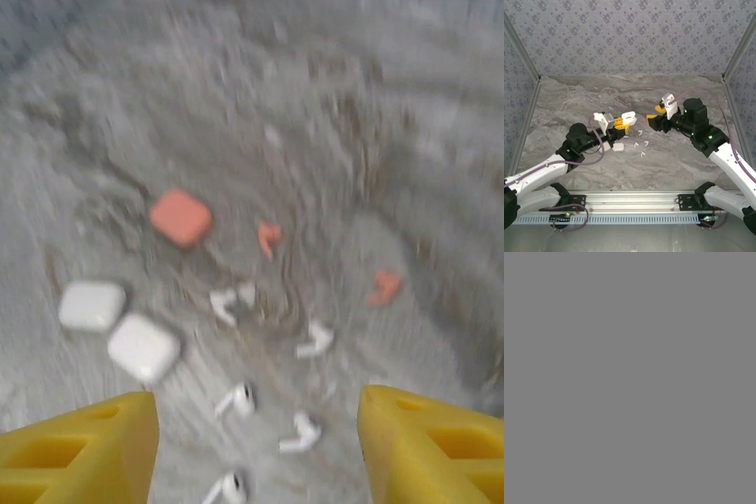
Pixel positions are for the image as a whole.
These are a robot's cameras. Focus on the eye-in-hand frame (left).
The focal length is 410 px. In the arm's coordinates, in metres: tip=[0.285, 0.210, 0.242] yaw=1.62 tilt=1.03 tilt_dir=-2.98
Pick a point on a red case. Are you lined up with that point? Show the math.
Red case: at (179, 218)
Spot straight below the gripper: (322, 479)
Offset right in the picture ≈ -0.106 m
Offset up in the picture ≈ 0.216 m
Picture right, in the arm's axes = (cos(yaw), sin(yaw)) = (cos(1.62), sin(1.62)) = (-0.049, 0.999)
Picture up, in the arm's axes = (-sin(yaw), cos(yaw)) = (-0.999, -0.049)
Move = offset right · picture right + offset up · picture up = -0.106 · (-0.049, 0.999) + 0.216 · (-0.999, -0.049) = (-0.211, -0.116) m
New position = tip + move = (0.285, 0.210) + (-0.211, -0.116) = (0.074, 0.094) m
Distance to move = √((-0.211)² + (-0.116)²) = 0.241 m
Lined up (within 0.02 m)? 0.241 ≥ 0.02, so no
